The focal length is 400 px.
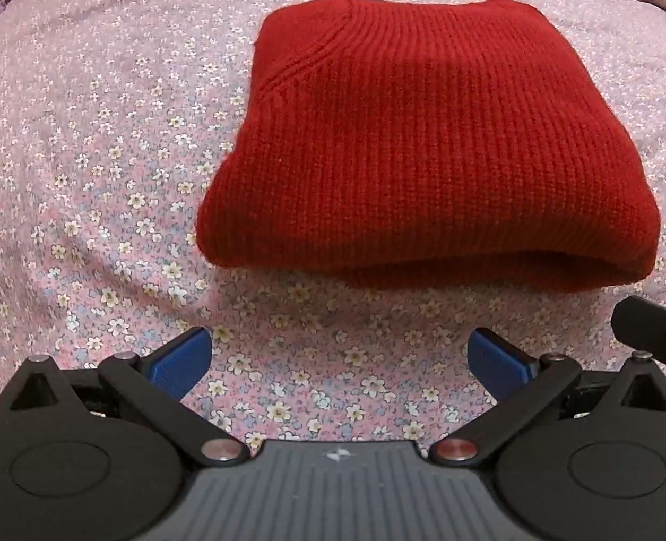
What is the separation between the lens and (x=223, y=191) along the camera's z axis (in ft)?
0.471

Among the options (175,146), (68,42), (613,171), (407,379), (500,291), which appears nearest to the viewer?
(613,171)

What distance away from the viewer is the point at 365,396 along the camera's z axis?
0.180m

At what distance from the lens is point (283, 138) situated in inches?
5.82

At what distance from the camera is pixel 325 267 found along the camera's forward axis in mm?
160

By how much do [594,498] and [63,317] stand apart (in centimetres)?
23.5

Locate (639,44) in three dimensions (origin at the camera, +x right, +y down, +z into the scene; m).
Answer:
(0.451, -0.319, 0.377)

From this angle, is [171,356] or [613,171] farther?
[613,171]

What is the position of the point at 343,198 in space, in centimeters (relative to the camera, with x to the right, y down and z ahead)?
(0.4, -2.7, 14.7)

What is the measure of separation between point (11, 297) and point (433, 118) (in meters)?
0.259

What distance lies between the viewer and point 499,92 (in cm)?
15.3

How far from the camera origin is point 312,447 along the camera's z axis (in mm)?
64

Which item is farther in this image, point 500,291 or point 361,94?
point 500,291

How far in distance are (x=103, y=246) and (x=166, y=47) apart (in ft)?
0.697

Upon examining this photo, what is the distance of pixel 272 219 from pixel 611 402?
0.410ft

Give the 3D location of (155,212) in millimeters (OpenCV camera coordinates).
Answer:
(-104, -33, 215)

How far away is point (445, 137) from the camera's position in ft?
0.481

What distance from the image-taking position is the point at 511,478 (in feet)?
0.171

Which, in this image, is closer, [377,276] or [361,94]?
[361,94]

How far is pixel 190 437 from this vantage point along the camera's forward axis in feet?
0.214

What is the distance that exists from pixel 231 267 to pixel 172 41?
27.1 cm

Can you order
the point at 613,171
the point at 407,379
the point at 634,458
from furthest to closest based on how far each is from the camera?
the point at 407,379, the point at 613,171, the point at 634,458

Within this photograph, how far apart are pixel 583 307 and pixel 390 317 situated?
12.1 centimetres
